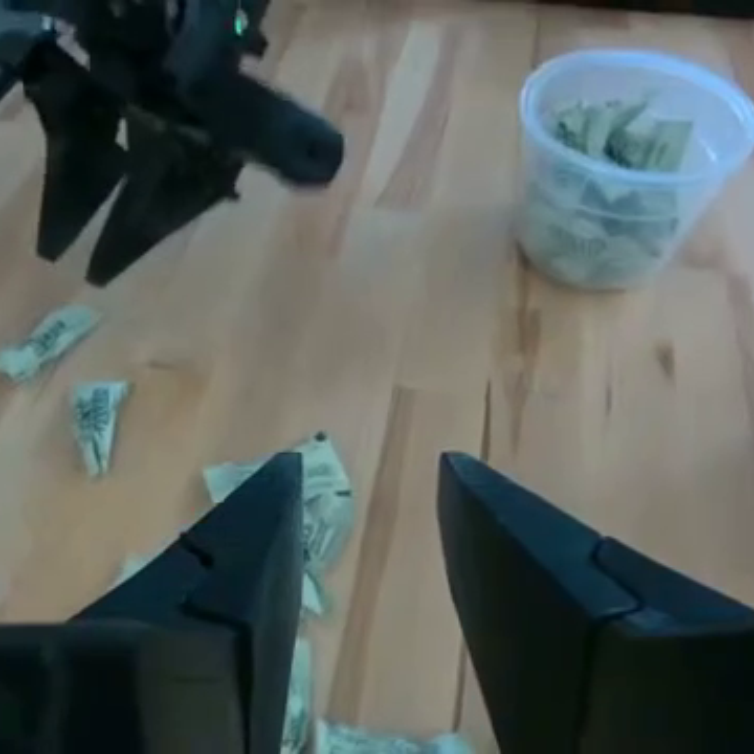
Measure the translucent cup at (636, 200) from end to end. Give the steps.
Actual span: about 11.7 cm
Edge pixels: (634, 283), (642, 50)
Span in pixels = sqrt((642 - 634)^2 + (283 - 50)^2) = 233 px
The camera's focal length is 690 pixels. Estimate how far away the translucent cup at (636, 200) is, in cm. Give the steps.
Distance = focal length * actual span / span in pixels = 690 * 11.7 / 233 = 34.6 cm
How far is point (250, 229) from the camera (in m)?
0.396
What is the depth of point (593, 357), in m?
0.333
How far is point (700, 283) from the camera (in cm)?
36.0
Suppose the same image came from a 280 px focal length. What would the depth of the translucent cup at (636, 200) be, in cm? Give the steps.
Distance = focal length * actual span / span in pixels = 280 * 11.7 / 233 = 14.1 cm
